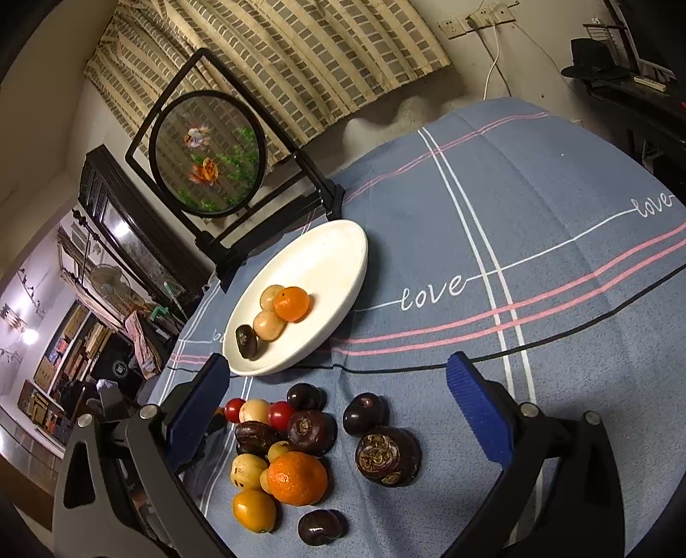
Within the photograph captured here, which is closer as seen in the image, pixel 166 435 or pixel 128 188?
pixel 166 435

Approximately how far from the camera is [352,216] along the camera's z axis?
0.440 metres

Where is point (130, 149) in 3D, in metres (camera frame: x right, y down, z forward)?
(-0.510, -0.318, 0.429)

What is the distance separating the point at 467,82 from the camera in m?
0.721

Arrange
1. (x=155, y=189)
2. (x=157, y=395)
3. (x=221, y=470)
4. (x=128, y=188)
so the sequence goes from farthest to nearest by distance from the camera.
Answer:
(x=128, y=188)
(x=155, y=189)
(x=157, y=395)
(x=221, y=470)

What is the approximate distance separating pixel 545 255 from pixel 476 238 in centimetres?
7.4

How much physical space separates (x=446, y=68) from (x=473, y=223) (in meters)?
0.933

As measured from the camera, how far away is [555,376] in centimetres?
11.2

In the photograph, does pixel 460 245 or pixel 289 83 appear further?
pixel 289 83

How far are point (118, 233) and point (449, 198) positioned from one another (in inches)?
81.84

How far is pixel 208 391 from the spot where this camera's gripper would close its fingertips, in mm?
68

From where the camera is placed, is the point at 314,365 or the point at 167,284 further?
the point at 167,284

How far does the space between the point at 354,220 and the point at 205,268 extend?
1606mm

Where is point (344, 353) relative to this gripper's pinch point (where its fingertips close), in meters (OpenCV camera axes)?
(0.003, 0.034, 0.118)

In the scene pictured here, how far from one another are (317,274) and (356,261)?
7.5 centimetres

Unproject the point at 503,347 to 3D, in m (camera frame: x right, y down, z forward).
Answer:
(0.111, 0.046, 0.150)

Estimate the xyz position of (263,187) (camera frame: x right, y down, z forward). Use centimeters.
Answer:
(-39.0, -47.5, 125.7)

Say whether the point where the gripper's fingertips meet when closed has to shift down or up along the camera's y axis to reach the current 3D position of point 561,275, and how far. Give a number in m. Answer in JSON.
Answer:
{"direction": "up", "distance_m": 0.040}

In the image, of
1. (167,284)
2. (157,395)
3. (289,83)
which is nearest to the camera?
(157,395)

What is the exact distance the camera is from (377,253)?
321 mm

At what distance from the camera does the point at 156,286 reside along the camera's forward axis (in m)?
1.669

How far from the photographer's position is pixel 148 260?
4.875 ft

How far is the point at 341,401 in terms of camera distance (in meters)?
0.204

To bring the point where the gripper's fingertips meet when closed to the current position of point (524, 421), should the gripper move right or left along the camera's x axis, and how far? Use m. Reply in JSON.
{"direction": "right", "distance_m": 0.055}

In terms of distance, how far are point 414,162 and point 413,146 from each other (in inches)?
2.99

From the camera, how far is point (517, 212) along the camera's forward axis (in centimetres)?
20.7

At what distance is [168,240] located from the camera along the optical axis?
1.473 metres
